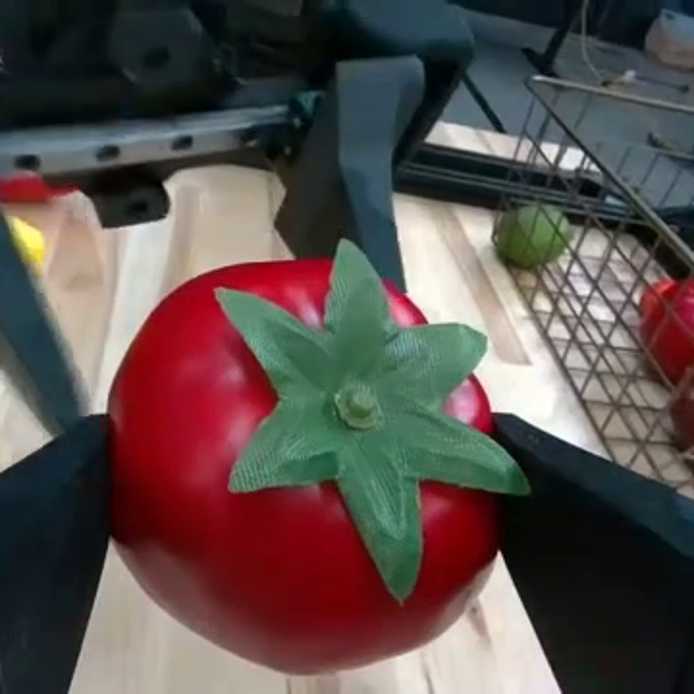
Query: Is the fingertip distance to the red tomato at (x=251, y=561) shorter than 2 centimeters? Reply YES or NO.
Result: NO.
